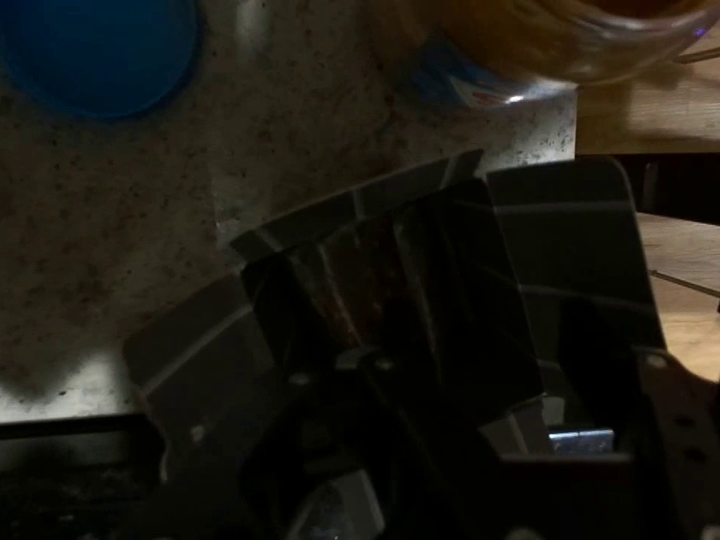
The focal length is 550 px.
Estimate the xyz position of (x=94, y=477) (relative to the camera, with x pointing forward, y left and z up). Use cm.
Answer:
(28.8, 13.6, -10.6)

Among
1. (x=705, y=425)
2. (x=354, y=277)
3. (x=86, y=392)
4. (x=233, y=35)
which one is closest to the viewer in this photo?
(x=705, y=425)

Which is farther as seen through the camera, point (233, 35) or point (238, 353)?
point (233, 35)

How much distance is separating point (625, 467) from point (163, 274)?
0.865ft

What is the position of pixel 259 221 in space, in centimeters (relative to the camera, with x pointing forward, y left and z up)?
(30.4, 5.5, 2.7)

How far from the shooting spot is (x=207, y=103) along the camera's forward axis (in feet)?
0.95

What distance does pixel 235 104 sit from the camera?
290 millimetres

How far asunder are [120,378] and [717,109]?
1.37 meters

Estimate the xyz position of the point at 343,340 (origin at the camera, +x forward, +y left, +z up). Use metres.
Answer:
(0.261, 0.008, -0.033)

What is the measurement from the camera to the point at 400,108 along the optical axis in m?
0.30

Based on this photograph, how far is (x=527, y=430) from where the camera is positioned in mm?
196

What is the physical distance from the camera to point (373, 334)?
0.860 feet

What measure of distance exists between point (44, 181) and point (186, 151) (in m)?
0.07

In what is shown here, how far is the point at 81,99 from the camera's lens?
0.899 feet

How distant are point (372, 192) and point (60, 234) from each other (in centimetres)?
21.5

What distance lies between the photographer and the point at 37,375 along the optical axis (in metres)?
0.31

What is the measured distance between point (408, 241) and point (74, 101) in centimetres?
17.7

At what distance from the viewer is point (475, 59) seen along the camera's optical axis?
6.36 inches

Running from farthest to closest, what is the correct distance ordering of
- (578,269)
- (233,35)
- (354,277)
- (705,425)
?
(233,35) → (354,277) → (578,269) → (705,425)

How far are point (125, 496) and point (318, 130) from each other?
0.22 metres

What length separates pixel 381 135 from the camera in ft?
0.98

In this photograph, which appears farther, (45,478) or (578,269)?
(45,478)
